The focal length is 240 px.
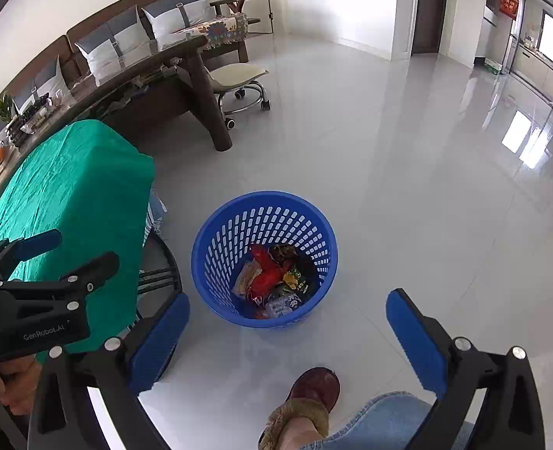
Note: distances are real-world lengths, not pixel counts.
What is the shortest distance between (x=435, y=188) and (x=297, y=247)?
59.3cm

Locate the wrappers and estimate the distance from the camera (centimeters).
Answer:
(272, 278), 53.1 centimeters

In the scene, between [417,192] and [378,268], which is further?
[417,192]

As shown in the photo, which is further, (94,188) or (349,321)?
(349,321)

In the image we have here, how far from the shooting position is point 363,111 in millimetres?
1019

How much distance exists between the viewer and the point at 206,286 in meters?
0.383

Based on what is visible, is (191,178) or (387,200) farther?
(191,178)

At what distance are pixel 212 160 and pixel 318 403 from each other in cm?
87.0

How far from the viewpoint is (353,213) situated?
0.701 metres

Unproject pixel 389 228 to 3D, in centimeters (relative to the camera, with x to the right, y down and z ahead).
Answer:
(33.9, 0.9, 66.0)

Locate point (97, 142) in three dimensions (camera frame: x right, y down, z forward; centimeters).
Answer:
(-30.2, -13.9, 29.6)

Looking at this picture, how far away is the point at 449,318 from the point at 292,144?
2.674 ft

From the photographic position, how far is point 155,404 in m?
0.443

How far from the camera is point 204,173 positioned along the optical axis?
85.6 cm

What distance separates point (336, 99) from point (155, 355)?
128.7 cm

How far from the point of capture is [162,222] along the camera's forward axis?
756mm

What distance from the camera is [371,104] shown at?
105.7cm

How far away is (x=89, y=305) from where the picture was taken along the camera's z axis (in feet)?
0.836
